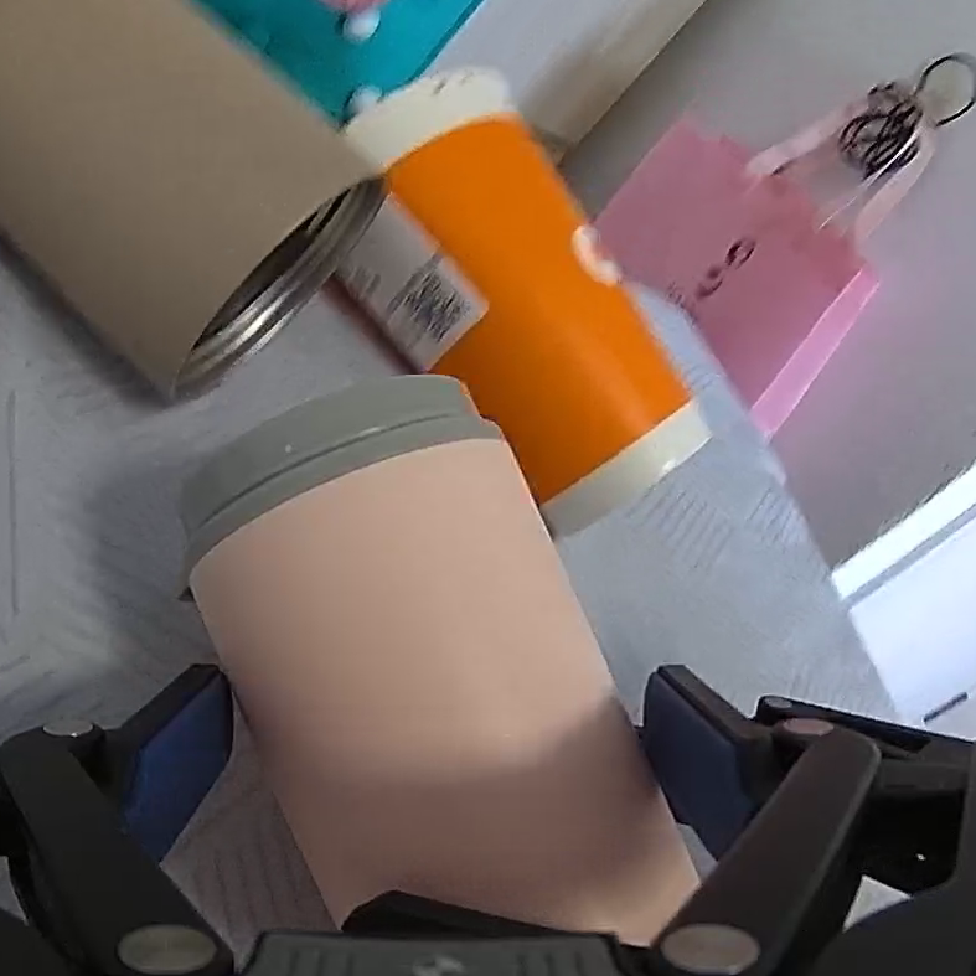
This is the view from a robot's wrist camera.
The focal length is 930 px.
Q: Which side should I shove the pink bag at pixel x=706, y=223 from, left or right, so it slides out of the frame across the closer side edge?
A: Left.
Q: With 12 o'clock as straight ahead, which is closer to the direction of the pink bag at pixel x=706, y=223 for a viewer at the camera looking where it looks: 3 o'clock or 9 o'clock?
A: 3 o'clock.
